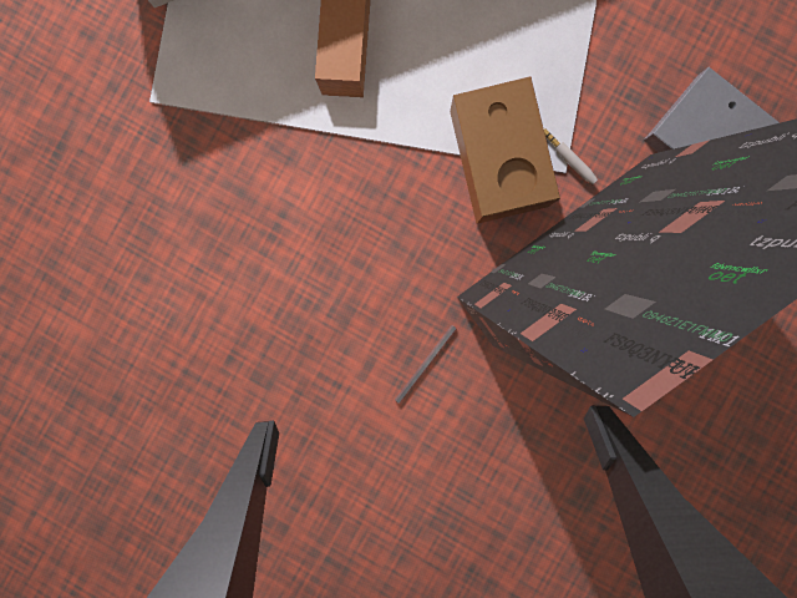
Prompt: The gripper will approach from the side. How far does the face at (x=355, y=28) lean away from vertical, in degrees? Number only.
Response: 90

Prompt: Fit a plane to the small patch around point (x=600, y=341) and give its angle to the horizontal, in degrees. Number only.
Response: 78

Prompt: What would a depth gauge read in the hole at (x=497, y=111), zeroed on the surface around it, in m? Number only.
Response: 0.003

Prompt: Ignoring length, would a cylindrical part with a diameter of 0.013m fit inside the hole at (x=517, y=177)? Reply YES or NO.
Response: YES.

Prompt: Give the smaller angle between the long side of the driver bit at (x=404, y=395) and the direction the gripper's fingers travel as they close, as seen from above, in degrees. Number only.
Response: 50

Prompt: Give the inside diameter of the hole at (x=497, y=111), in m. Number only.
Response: 0.011

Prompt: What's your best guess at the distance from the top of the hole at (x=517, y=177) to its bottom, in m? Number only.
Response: 0.006

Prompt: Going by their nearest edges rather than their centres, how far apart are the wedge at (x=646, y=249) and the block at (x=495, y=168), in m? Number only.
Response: 0.012

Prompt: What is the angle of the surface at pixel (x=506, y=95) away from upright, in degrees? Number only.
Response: 89

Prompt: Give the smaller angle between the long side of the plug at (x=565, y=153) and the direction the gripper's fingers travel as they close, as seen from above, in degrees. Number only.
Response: 49

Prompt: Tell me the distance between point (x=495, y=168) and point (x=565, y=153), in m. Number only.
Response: 0.052

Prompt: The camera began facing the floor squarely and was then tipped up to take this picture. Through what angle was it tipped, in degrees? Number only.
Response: 2

